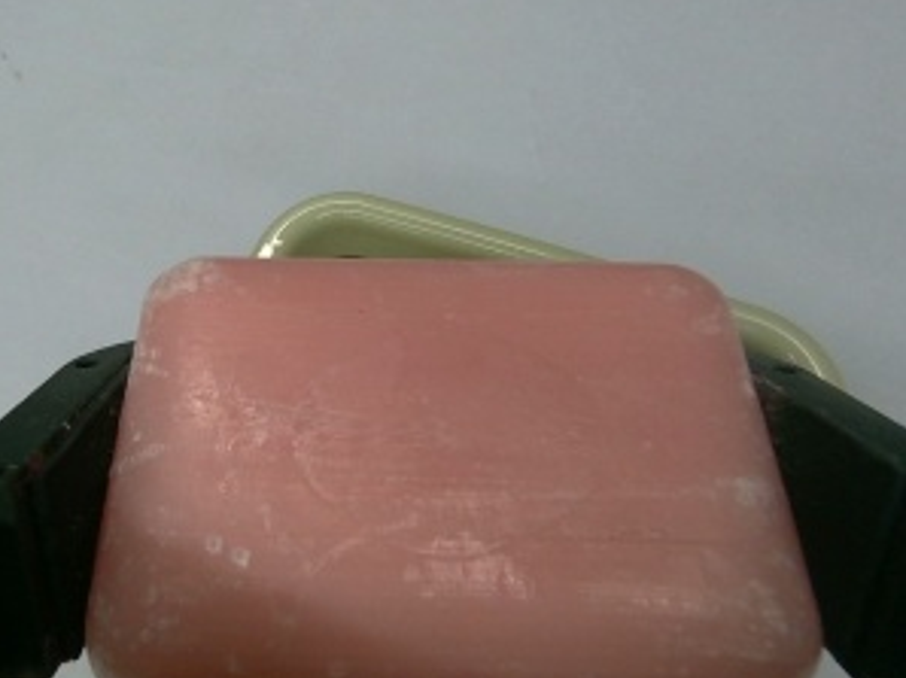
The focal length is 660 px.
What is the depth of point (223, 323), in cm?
7.8
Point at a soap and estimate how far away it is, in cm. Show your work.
Pixel: (448, 500)
Edge pixels: (109, 479), (784, 487)
Apparent size = sqrt((784 - 109)^2 + (487 - 479)^2) = 675 px
True size ≈ 7.2 cm
Distance from the camera = focal length * true size / apparent size = 660 * 7.2 / 675 = 7.0 cm
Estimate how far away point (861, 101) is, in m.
0.176
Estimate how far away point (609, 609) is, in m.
0.062
